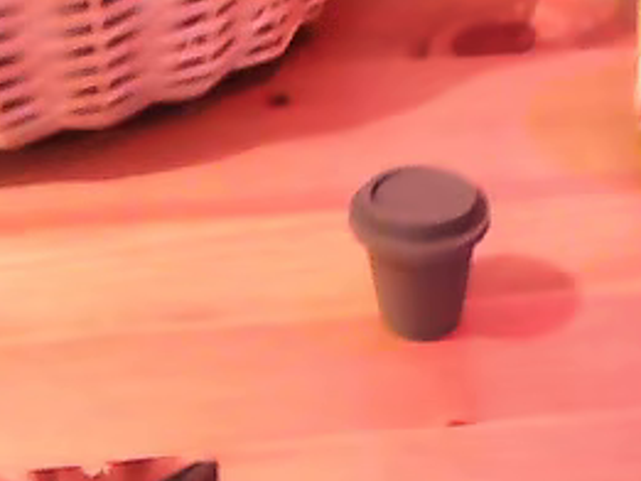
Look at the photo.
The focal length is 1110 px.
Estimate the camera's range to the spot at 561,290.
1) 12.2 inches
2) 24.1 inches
1) 12.2 inches
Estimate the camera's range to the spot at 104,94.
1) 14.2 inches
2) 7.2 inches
1) 14.2 inches
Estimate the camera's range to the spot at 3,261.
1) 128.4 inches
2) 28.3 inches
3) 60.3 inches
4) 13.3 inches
4) 13.3 inches
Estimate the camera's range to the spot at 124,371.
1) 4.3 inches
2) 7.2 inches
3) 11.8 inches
3) 11.8 inches
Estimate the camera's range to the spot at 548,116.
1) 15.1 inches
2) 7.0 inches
1) 15.1 inches
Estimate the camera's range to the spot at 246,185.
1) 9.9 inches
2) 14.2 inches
2) 14.2 inches
